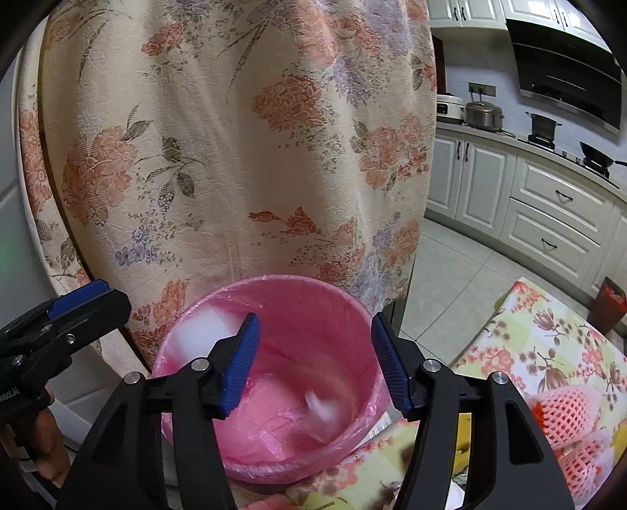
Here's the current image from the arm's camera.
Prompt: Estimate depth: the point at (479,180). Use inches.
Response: 50.0 inches

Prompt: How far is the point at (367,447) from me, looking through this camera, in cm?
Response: 18.6 centimeters

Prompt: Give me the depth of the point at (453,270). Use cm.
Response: 128.0 centimeters

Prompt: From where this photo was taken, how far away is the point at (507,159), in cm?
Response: 102.6 centimeters

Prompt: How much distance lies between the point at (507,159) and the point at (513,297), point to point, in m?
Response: 1.288 meters

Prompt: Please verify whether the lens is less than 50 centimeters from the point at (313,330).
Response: yes

